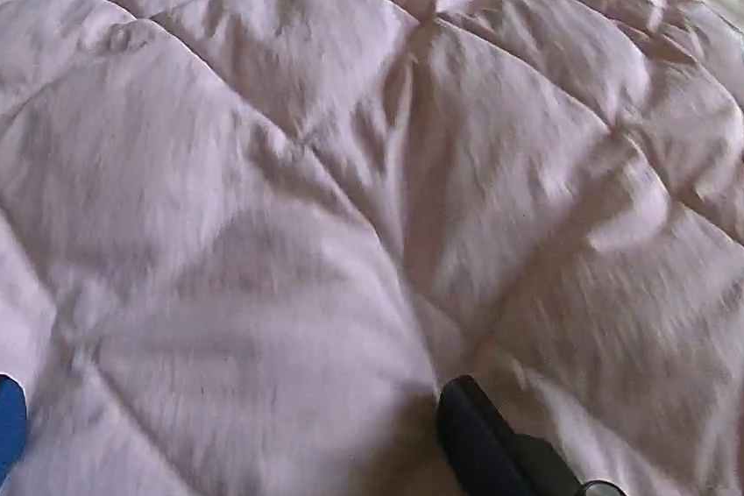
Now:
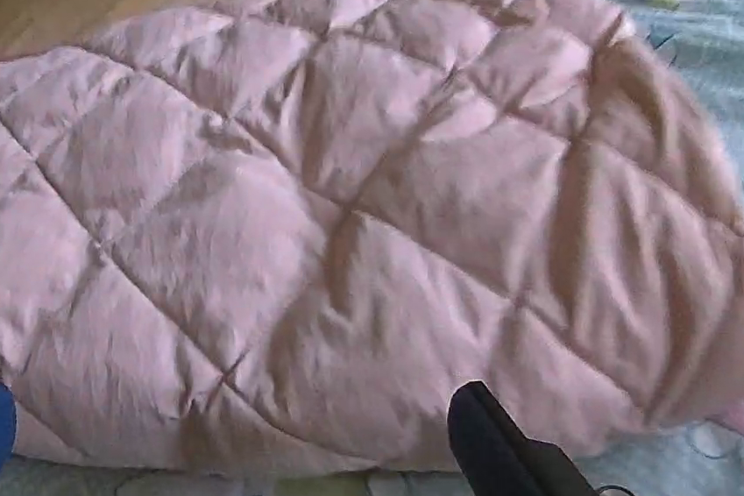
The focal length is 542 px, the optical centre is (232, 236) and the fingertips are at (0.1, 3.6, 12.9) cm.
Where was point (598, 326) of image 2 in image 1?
out of view
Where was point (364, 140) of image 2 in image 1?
[505, 224]
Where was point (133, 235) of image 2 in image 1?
[136, 332]
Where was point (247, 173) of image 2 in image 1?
[333, 254]
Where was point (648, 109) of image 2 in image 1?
out of view
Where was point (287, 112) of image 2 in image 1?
[394, 153]
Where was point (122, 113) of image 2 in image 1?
[119, 93]
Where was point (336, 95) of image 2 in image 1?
[470, 138]
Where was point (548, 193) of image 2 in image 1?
out of view
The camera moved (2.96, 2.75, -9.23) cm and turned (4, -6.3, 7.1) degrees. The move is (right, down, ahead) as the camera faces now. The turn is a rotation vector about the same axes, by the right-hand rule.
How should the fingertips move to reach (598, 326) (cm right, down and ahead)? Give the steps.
Same point in image 1: out of view, so can't triangulate
Estimated depth ≈ 13.6 cm
Right of the camera ≈ 11.2 cm
Down from the camera ≈ 2.7 cm
Offset = (right, down, depth) − fingertips = (11.2, 2.7, 13.6) − (0.1, 3.6, 12.9) = (11.1, -0.9, 0.7) cm
Is that point where the fingertips would close? no
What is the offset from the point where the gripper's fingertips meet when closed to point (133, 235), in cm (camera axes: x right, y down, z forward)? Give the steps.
Same point in image 1: (136, 332)
Lens distortion: small
Corrected for the turn = (136, 332) rotated by (-4, 6.3, -7.1) degrees = (210, 378)
Parallax in y = 378 − 235 = 143 px
Pixels from centre = 378 − 236 = 142 px
Depth = (focal length × move down − pixels from centre × move ahead) ÷ parallax = (542 × 2.75 − 142 × (-9.23)) ÷ 143 = (1490.5 − (-1310.66)) ÷ 143 = 2801.16 ÷ 143 = 19.6 cm
Right of the camera = (x − centre x) × depth ÷ focal length = (133 − 232) × 19.6 ÷ 542 = -3.6 cm
Down from the camera = (y − centre y) × depth ÷ focal length = (235 − 236) × 19.6 ÷ 542 = 0.0 cm
Offset = (right, down, depth) − fingertips = (-3.6, 0.0, 19.6) − (0.1, 3.6, 12.9) = (-3.7, -3.6, 6.7) cm
Is that point where the fingertips would close? no
